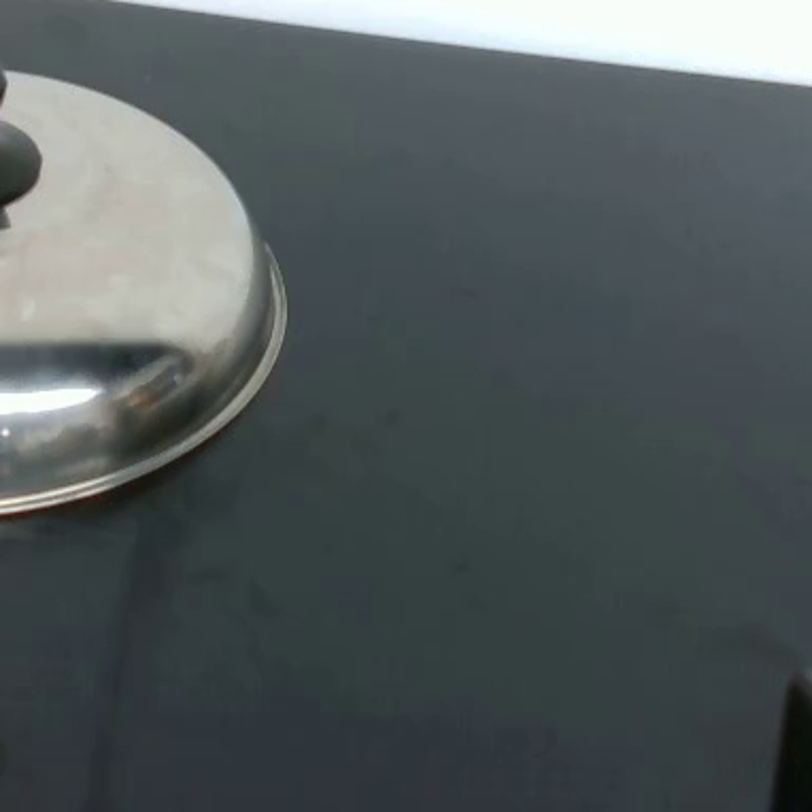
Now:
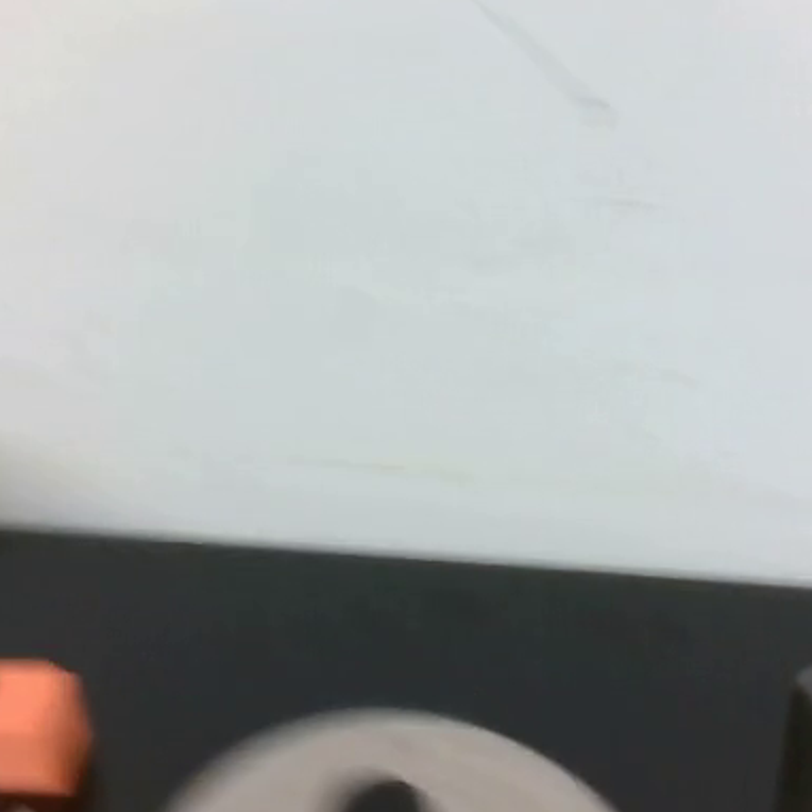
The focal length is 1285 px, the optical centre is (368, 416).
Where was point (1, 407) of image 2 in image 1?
out of view
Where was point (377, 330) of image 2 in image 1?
out of view
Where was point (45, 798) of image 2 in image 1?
out of view
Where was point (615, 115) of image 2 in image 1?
out of view
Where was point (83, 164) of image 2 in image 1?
out of view
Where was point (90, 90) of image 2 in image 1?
out of view
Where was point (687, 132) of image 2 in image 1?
out of view
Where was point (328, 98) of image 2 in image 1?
out of view
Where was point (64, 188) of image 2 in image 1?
out of view
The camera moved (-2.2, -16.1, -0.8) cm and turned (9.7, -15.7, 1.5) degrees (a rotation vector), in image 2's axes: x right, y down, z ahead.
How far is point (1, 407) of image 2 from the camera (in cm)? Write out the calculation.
Same point in image 1: out of view, so can't triangulate
Estimated depth ≈ 66.9 cm
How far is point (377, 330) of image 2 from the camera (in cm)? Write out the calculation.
Same point in image 1: out of view, so can't triangulate
Estimated depth ≈ 59.1 cm
